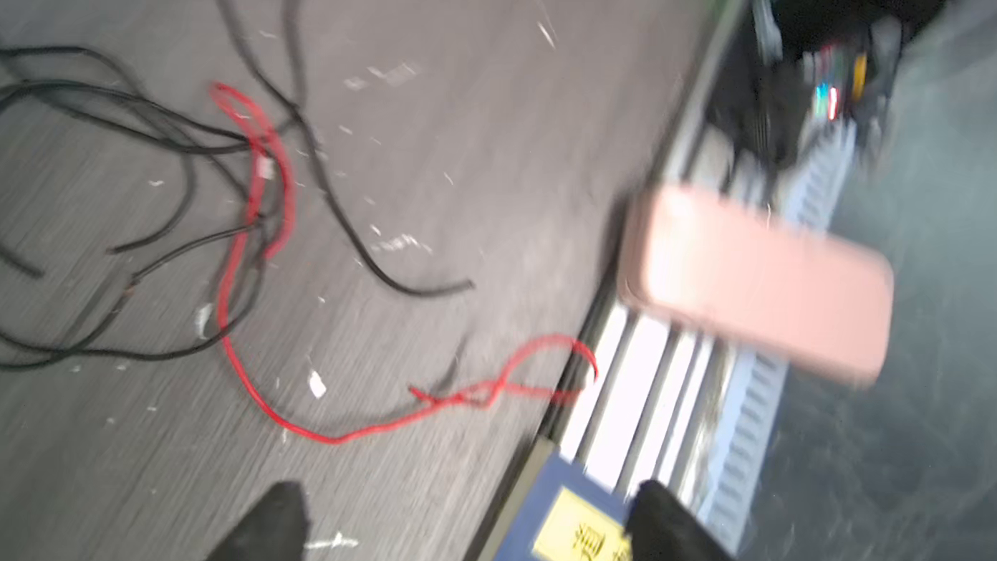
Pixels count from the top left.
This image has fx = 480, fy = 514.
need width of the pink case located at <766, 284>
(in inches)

~2.9 inches

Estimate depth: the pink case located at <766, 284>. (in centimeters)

~28.4 centimeters

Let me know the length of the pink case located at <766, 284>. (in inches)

~7.1 inches

